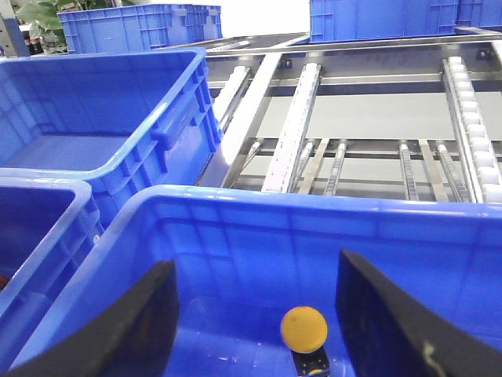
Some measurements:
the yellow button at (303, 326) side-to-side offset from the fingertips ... right 1.7 inches
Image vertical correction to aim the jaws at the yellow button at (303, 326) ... down
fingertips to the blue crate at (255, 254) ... 10.1 inches
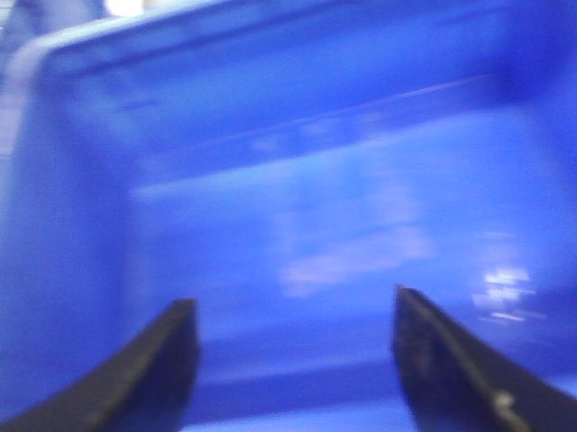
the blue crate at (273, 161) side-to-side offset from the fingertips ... left 0.7 inches
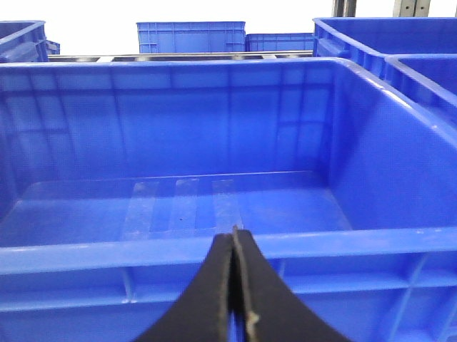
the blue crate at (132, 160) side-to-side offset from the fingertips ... left 5.2 inches
